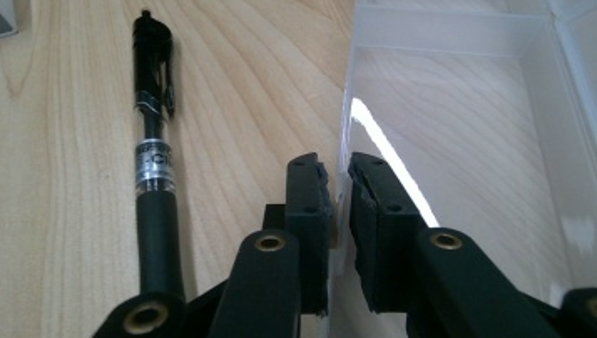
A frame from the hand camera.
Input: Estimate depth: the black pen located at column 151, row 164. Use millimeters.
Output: It's about 118 millimeters away.
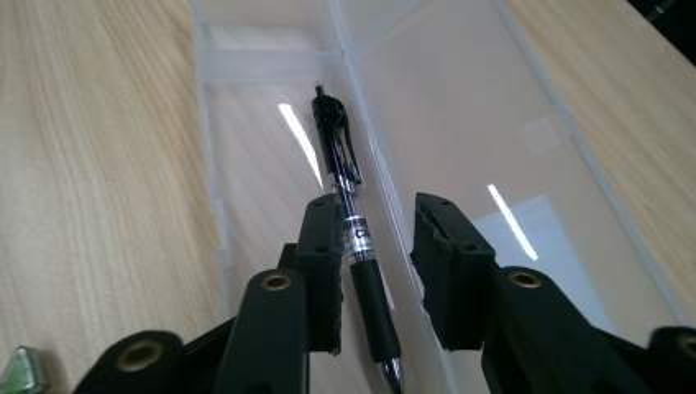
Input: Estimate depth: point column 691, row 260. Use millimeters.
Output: It's about 210 millimeters away.
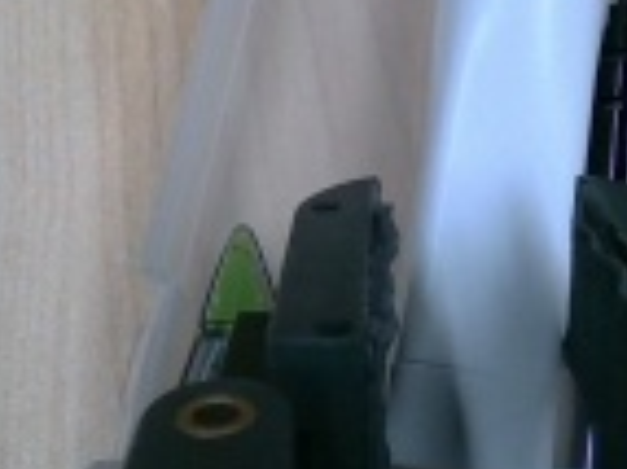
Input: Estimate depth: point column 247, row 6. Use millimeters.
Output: It's about 144 millimeters away.
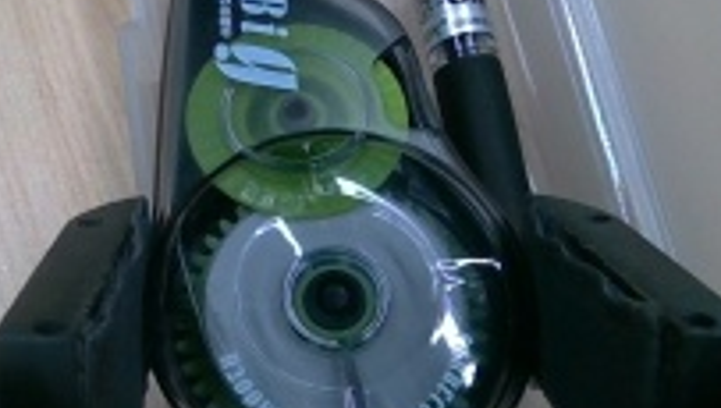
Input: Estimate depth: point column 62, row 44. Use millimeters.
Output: It's about 136 millimeters away.
